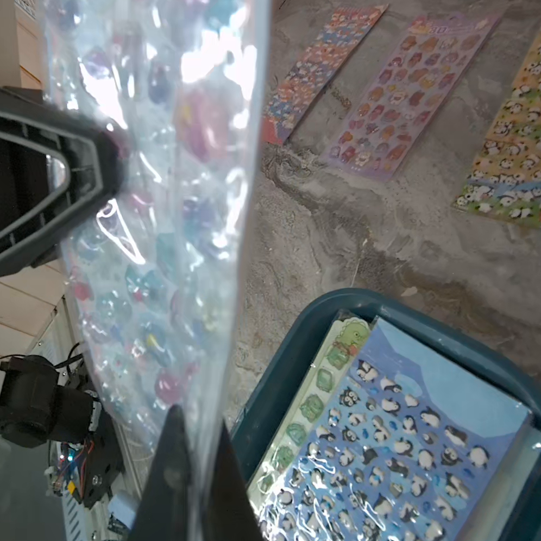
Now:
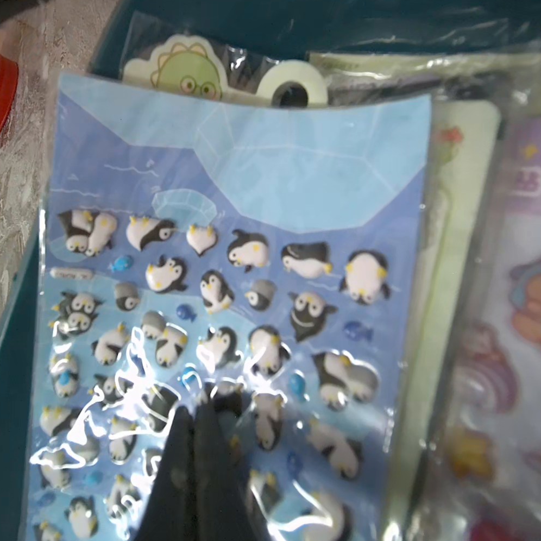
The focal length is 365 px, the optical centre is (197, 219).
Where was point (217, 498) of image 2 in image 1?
on the gripper
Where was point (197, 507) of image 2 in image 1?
on the gripper
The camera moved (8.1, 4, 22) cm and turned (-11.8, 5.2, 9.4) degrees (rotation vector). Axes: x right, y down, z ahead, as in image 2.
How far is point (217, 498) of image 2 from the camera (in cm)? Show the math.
Same point in image 1: it moves with the camera, so can't triangulate
Depth by eye ≈ 6.4 cm
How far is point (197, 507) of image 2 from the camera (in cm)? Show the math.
Same point in image 1: it moves with the camera, so can't triangulate
Depth by eye ≈ 6.4 cm
